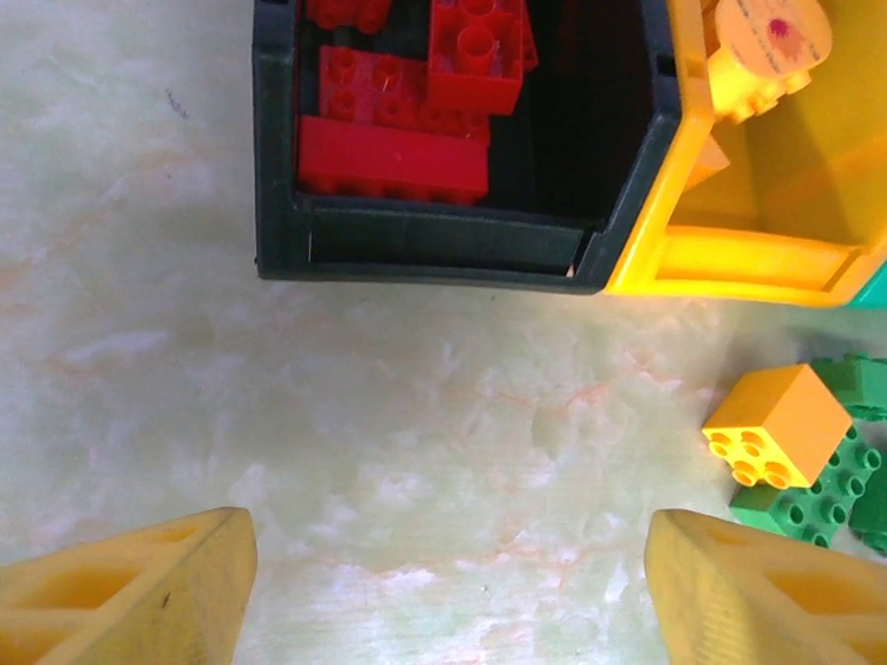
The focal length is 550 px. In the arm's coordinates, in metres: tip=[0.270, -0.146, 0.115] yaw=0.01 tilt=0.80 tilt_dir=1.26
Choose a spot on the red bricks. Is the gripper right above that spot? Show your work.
Red bricks: at (395, 146)
Going straight down, the gripper lands at: (358, 482)
Offset right in the image ≈ 0.000 m
Offset up in the image ≈ 0.110 m
Image right, in the arm's axes = (cos(yaw), sin(yaw)) = (cos(0.01), sin(0.01)) = (1.000, 0.010)
Image up, in the arm's axes = (-sin(yaw), cos(yaw)) = (-0.010, 1.000)
Move = offset right × image right + offset up × image up = 0.000 × (1.000, 0.010) + 0.110 × (-0.010, 1.000) = (-0.001, 0.110) m
New position = tip + move = (0.270, -0.146) + (-0.001, 0.110) = (0.269, -0.036) m
Length of the move = √((-0.001)² + 0.110²) = 0.110 m
Lined up (within 0.02 m)? 0.110 ≥ 0.02, so no
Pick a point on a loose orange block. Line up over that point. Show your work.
Loose orange block: at (776, 427)
Going straight down, the gripper lands at: (358, 482)
Offset right in the image ≈ 0.155 m
Offset up in the image ≈ 0.023 m
Image right, in the arm's axes = (cos(yaw), sin(yaw)) = (cos(0.01), sin(0.01)) = (1.000, 0.010)
Image up, in the arm's axes = (-sin(yaw), cos(yaw)) = (-0.010, 1.000)
Move = offset right × image right + offset up × image up = 0.155 × (1.000, 0.010) + 0.023 × (-0.010, 1.000) = (0.155, 0.025) m
New position = tip + move = (0.270, -0.146) + (0.155, 0.025) = (0.425, -0.121) m
Length of the move = √(0.155² + 0.025²) = 0.157 m
Lined up before moving (within 0.02 m)? 0.157 ≥ 0.02, so no
